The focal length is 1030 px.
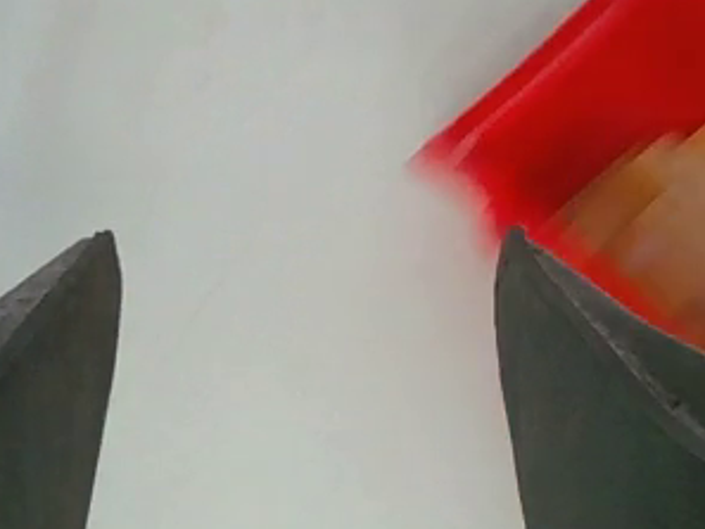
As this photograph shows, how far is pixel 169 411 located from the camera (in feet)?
1.397

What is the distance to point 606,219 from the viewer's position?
0.402 m

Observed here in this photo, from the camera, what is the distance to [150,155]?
0.456m

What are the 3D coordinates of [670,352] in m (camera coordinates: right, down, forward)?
(0.031, 0.008, 0.104)

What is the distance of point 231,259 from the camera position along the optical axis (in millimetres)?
437

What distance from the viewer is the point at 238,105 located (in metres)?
0.454

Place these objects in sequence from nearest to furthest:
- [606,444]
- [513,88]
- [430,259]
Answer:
[606,444]
[513,88]
[430,259]

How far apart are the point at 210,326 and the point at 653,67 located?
0.208 metres

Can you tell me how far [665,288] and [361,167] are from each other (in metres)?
0.132

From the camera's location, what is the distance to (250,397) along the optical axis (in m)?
0.422

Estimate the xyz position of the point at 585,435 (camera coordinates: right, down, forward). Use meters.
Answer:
(0.022, 0.016, 0.103)

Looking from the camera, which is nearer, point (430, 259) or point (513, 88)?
point (513, 88)

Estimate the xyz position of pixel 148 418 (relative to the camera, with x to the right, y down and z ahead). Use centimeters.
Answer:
(-8.4, 6.2, 42.7)

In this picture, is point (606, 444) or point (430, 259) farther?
point (430, 259)

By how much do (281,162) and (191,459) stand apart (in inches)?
5.08

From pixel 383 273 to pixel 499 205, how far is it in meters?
0.081

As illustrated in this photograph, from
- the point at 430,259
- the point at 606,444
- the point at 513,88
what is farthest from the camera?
the point at 430,259

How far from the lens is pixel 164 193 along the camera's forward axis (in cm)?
45.0

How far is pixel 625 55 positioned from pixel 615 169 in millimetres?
45

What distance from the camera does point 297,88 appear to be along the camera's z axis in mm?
452

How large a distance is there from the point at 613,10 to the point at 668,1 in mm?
20

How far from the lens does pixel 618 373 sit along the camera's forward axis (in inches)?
3.83
